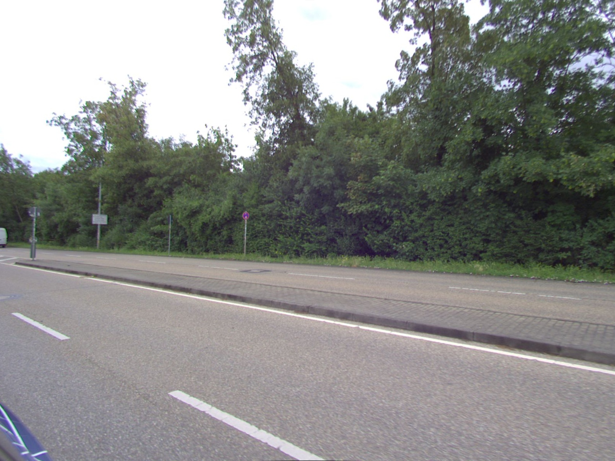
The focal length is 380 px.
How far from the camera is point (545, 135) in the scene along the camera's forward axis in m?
12.8

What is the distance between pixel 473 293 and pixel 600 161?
5.94 meters

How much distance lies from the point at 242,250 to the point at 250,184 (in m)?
5.59

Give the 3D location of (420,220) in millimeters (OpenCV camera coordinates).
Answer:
(4742, -423, 16065)

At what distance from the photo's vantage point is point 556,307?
288 inches

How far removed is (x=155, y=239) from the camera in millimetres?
32316

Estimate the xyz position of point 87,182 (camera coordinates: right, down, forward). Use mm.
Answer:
(-22013, -4654, 38731)

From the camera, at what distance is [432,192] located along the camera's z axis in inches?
589

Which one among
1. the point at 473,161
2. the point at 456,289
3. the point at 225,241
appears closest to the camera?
the point at 456,289

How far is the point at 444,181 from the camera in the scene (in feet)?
47.3

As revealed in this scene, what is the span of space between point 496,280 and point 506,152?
4198 mm

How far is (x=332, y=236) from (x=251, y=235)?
19.1ft

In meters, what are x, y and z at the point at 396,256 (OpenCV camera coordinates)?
(4.50, 1.24, 19.24)

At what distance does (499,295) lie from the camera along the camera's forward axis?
8914 mm

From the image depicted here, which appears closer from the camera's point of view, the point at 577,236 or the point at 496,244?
the point at 577,236

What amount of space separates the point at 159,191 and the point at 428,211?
87.9 feet

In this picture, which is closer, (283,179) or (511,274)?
(511,274)

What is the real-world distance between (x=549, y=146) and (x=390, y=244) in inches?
277

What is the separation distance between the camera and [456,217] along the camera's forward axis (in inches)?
604

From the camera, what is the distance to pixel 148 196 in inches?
1417

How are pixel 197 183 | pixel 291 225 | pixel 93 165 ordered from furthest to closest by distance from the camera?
pixel 93 165 → pixel 197 183 → pixel 291 225

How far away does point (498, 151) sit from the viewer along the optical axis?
49.5 ft

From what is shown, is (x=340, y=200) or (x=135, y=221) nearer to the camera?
(x=340, y=200)
